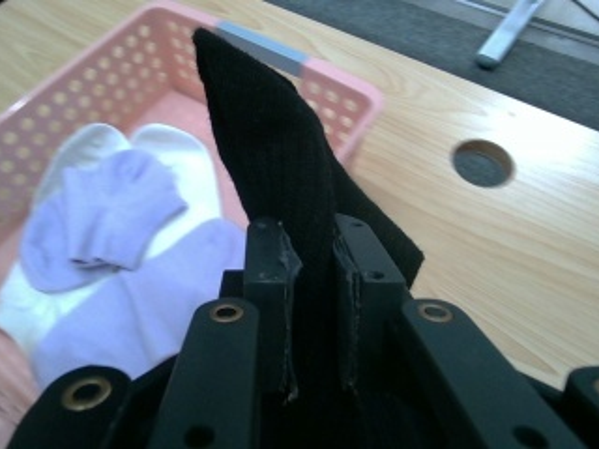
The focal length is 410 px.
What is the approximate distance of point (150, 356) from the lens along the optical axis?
25.2 cm

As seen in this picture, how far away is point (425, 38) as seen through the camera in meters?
1.355

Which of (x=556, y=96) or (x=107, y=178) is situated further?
(x=556, y=96)

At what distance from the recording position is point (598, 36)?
1352 mm

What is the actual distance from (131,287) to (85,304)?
0.109ft

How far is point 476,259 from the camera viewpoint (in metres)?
0.304

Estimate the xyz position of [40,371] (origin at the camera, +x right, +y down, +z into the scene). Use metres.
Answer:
(-0.161, 0.091, 0.240)

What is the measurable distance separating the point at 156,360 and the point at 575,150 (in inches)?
14.34

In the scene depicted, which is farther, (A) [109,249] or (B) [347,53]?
(B) [347,53]

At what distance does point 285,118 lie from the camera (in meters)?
0.093

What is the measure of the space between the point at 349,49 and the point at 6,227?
34.6cm

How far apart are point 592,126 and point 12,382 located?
140.7cm

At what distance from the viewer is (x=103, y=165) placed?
311 millimetres

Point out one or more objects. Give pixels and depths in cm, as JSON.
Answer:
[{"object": "black sock", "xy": [276, 148], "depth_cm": 9.1}]

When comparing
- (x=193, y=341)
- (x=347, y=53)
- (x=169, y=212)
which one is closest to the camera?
(x=193, y=341)

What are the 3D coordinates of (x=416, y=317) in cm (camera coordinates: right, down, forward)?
(1.9, 1.5, 6.9)

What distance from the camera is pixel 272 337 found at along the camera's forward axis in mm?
75

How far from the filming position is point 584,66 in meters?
1.292
